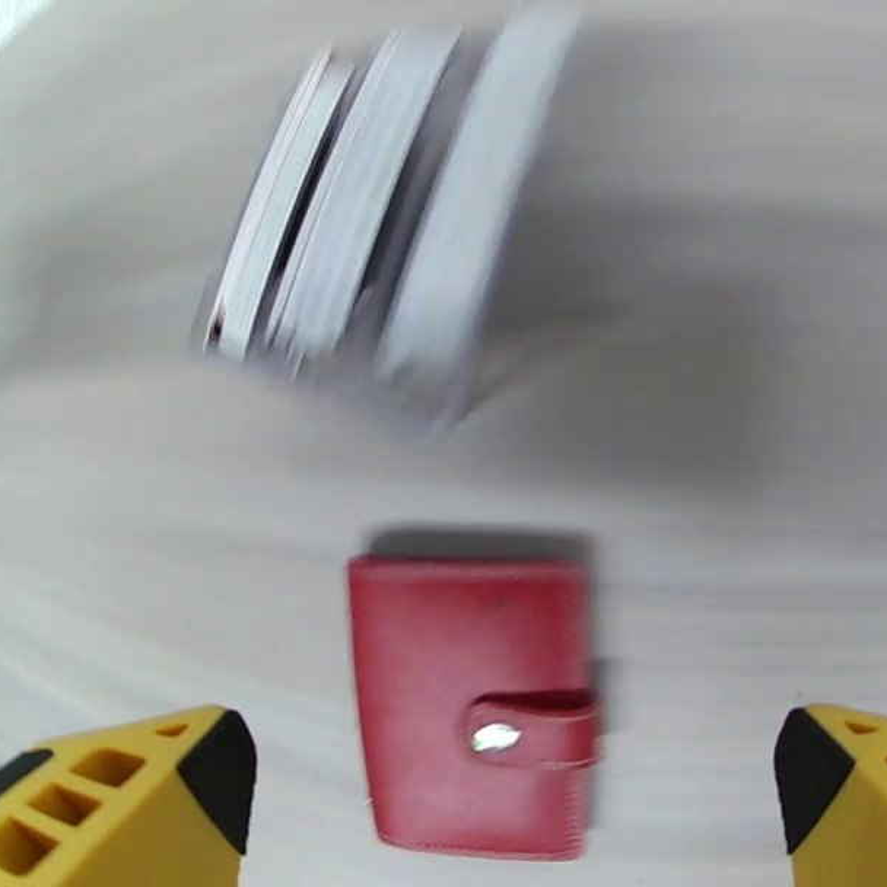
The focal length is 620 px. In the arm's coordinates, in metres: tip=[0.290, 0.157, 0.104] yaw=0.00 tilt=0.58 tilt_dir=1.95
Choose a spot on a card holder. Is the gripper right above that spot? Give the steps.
Card holder: at (479, 706)
Where the gripper would land: (606, 630)
Error right in the image: about -0.035 m
Error up in the image: about -0.021 m
Image right, in the arm's axes = (cos(yaw), sin(yaw)) = (cos(0.00), sin(0.00)) = (1.000, 0.000)
Image up, in the arm's axes = (-sin(yaw), cos(yaw)) = (0.000, 1.000)
Move = error right * image right + error up * image up = -0.035 * (1.000, 0.000) + (-0.021) * (0.000, 1.000) = (-0.035, -0.021) m
Goal = tip + move = (0.290, 0.157) + (-0.035, -0.021) = (0.255, 0.136) m
Distance to move = sqrt((-0.035)^2 + (-0.021)^2) = 0.041 m
Lined up (within 0.02 m)? 0.041 >= 0.02, so no
